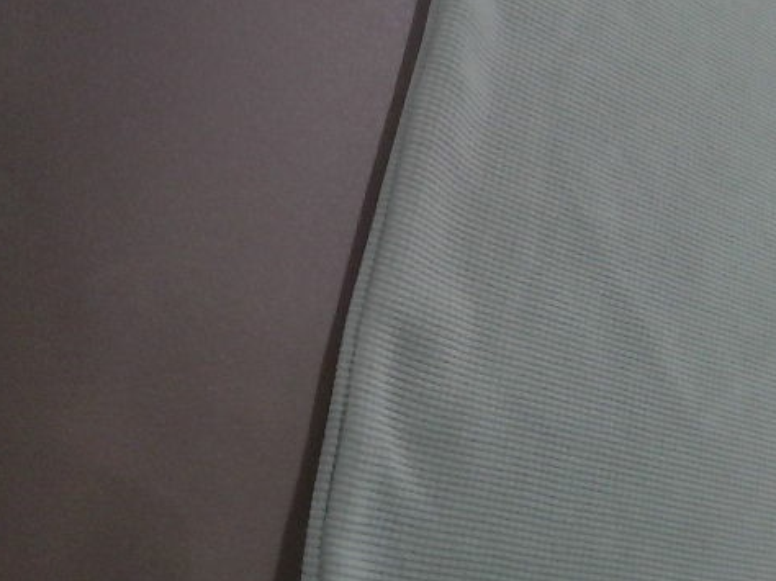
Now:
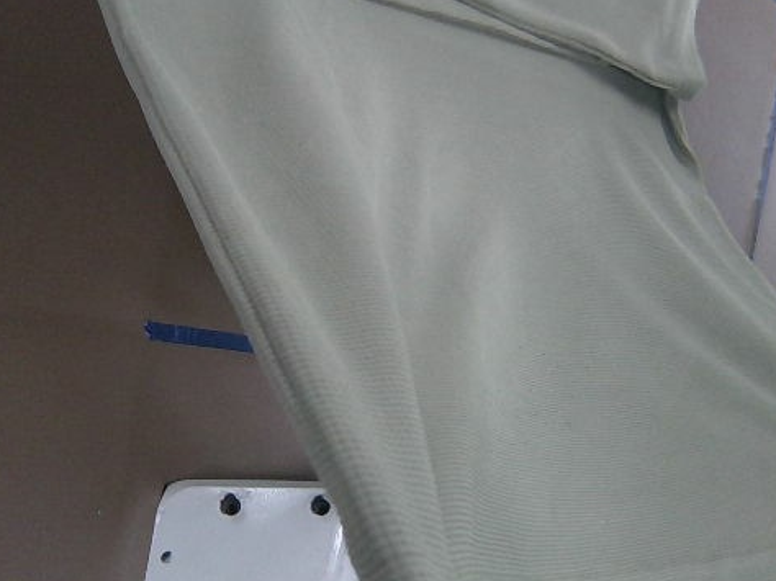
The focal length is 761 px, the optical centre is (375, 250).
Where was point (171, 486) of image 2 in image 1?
out of view
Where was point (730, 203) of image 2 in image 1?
out of view
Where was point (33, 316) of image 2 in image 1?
out of view
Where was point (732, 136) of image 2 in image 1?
out of view
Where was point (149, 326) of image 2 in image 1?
out of view
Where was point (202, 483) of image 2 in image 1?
out of view
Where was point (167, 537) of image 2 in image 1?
out of view
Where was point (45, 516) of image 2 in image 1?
out of view
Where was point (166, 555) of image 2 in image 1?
out of view
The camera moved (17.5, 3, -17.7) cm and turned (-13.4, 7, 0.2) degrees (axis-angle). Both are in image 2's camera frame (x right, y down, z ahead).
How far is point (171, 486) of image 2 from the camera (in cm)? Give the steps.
Same point in image 1: out of view, so can't triangulate
Depth by eye ≈ 42.2 cm
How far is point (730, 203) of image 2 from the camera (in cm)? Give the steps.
Same point in image 1: out of view, so can't triangulate
Depth by eye ≈ 69.9 cm
